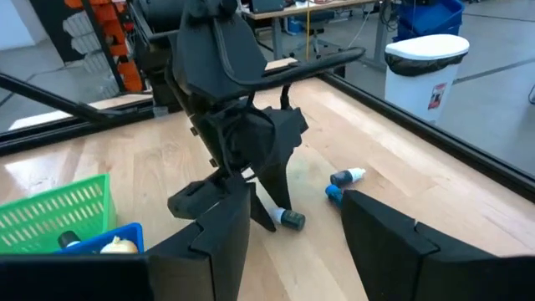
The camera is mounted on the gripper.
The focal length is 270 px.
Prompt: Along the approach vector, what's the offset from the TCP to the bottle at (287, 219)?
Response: About 166 millimeters

